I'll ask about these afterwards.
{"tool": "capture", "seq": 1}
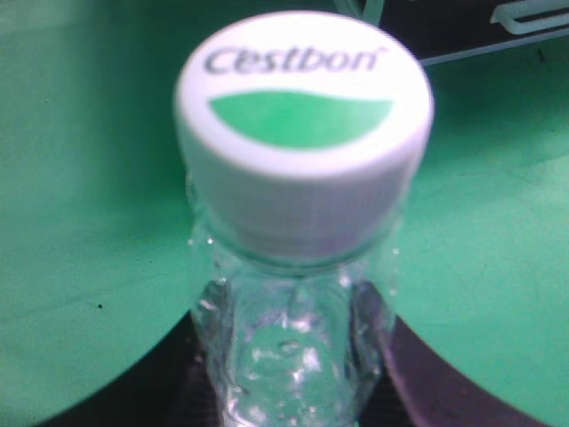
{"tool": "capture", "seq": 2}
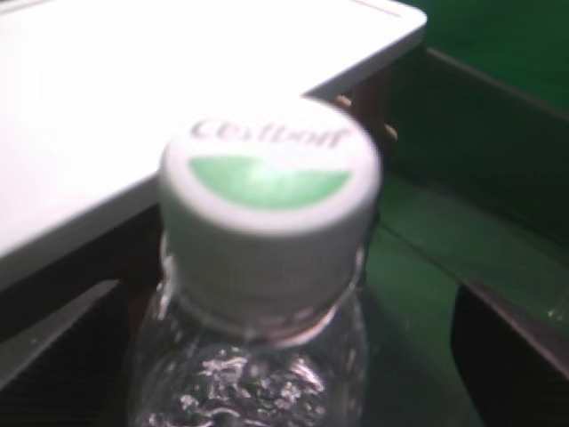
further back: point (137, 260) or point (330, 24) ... Point (330, 24)
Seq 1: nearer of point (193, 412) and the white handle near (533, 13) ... Point (193, 412)
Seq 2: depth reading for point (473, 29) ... 472 millimetres
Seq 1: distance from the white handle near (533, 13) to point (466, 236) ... 238 millimetres
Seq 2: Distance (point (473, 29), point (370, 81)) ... 231 millimetres
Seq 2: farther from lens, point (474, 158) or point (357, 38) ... Point (474, 158)
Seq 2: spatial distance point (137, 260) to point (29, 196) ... 62 millimetres
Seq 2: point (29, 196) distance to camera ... 176 millimetres
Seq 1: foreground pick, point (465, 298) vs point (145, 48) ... Point (465, 298)
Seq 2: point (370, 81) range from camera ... 317 millimetres
